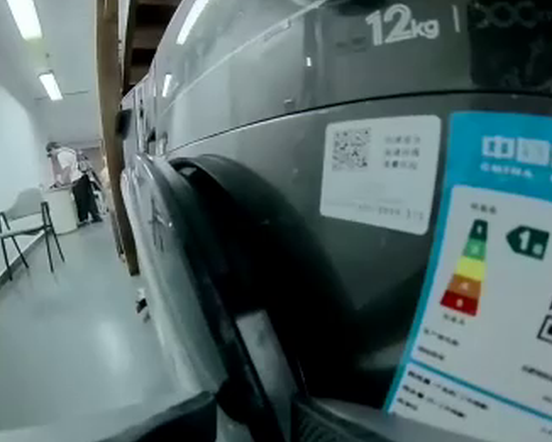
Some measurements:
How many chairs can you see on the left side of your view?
There is one chair.
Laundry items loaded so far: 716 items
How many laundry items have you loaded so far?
You have loaded 716 items so far.
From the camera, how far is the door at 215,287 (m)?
0.099
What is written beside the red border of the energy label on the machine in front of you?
The label's border is blue, not red, and it has the word CHINA at the top.
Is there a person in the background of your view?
Yes, on the left.
